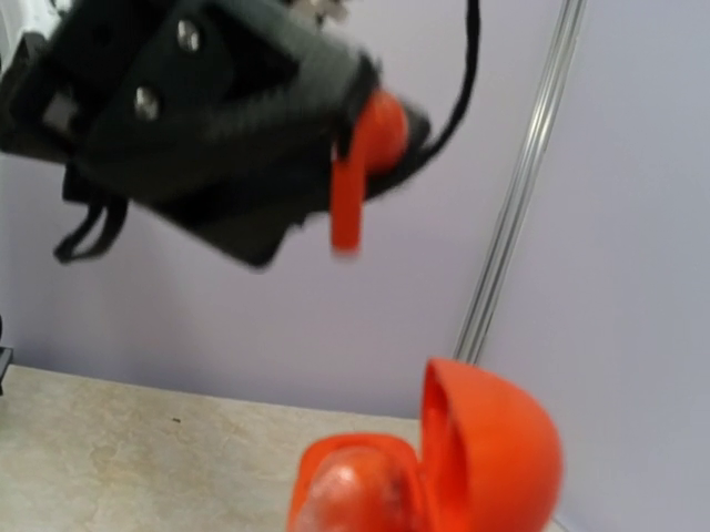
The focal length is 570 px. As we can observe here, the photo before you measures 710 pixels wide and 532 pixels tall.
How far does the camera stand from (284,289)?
0.86 meters

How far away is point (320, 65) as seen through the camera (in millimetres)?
106

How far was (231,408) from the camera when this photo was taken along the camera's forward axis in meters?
0.78

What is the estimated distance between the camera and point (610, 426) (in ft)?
2.35

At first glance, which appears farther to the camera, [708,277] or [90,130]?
[708,277]

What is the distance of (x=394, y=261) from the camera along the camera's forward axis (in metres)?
0.92

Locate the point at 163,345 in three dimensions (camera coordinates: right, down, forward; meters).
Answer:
(-0.274, 0.116, 0.808)

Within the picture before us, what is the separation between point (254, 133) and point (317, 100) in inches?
0.63

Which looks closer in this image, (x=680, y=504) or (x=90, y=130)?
(x=90, y=130)

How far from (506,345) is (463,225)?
21.8 cm

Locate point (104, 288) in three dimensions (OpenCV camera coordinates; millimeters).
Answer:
(-344, 31, 758)

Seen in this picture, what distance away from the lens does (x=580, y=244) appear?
84.0cm

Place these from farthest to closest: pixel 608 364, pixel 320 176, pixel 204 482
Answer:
pixel 608 364
pixel 204 482
pixel 320 176

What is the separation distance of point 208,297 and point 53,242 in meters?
0.23

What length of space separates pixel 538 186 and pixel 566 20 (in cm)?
30.6

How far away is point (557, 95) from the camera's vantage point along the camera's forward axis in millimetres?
939

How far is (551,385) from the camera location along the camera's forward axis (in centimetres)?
83.2

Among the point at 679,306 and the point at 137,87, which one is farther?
the point at 679,306

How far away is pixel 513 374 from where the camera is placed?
0.92m

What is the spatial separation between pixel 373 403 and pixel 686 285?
1.791 feet

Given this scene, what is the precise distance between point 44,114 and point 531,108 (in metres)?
0.94

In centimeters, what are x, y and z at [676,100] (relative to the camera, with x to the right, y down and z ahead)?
(46.3, -23.5, 71.8)

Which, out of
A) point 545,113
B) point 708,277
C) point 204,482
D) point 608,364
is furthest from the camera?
point 545,113
